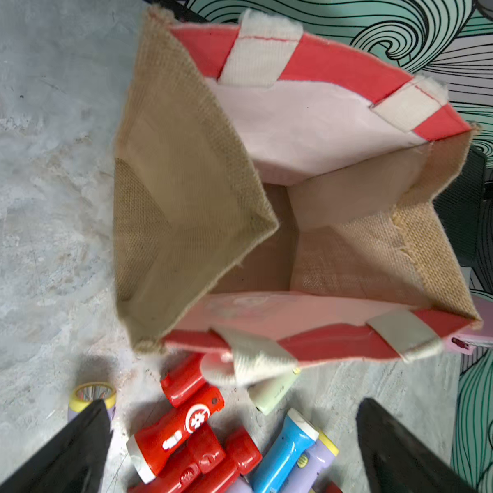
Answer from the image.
From the fingertips, the distance to the red flashlight located at <153, 444> comes to 11 in.
